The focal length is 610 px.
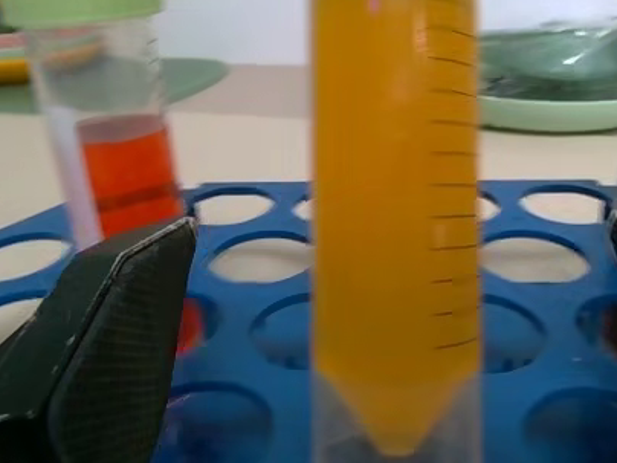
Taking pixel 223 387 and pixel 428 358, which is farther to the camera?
pixel 223 387

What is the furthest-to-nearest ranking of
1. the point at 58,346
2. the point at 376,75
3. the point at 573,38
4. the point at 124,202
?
the point at 573,38 → the point at 124,202 → the point at 376,75 → the point at 58,346

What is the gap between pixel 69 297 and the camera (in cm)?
7.0

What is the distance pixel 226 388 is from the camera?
11.9 cm

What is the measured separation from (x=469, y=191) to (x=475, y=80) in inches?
0.71

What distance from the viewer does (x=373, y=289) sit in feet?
0.278

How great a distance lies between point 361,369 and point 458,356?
0.047 ft

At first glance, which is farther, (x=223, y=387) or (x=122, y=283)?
(x=223, y=387)

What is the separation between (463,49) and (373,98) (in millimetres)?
15

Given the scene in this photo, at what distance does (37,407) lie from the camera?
0.190ft

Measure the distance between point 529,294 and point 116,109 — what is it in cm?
10.4

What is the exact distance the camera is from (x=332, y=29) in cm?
8.7

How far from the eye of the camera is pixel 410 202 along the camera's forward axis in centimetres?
8.1

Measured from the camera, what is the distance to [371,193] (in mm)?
82

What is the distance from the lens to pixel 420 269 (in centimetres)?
8.3

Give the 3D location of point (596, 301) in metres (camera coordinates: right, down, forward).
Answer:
(0.068, 0.017, 0.139)

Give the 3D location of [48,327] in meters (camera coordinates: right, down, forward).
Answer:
(-0.028, 0.010, 0.066)

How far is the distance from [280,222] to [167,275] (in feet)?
0.306

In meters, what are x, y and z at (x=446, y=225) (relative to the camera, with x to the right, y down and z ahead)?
(0.019, -0.001, 0.083)

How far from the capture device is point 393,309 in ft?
0.277

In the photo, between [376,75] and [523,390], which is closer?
[376,75]

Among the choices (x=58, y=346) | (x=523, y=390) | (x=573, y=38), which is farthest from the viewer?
(x=573, y=38)
